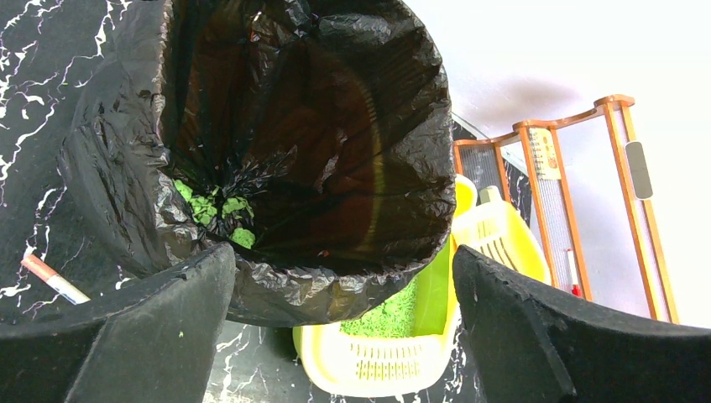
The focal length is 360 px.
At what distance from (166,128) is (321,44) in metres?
0.208

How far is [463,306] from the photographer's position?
0.134m

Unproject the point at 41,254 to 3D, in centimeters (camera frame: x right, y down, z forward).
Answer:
(-33.5, 5.7, 37.5)

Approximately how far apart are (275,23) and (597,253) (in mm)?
844

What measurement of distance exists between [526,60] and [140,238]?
728mm

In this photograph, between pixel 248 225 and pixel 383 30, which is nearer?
pixel 383 30

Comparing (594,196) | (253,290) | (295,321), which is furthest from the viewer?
(594,196)

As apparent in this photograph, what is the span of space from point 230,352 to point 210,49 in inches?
14.52

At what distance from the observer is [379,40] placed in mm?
346

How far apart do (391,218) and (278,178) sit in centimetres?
20.8

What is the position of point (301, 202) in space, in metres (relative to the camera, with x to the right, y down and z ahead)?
(-0.069, 0.002, 0.463)

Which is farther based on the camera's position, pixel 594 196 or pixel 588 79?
pixel 594 196

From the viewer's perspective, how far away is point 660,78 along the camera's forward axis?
67.5 centimetres

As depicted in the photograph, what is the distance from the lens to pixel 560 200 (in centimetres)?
76.8

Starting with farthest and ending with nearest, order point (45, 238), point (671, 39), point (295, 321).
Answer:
1. point (671, 39)
2. point (45, 238)
3. point (295, 321)

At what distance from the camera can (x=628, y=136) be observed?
66.3 cm

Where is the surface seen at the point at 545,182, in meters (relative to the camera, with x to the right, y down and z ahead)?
(0.384, -0.038, 0.739)

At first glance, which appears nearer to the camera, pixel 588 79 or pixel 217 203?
pixel 217 203

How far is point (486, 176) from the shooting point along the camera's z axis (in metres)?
0.888

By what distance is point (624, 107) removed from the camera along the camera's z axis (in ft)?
2.196

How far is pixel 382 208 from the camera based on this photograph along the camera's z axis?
369 mm

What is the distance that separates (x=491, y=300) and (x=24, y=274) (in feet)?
1.520

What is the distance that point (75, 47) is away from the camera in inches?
16.74
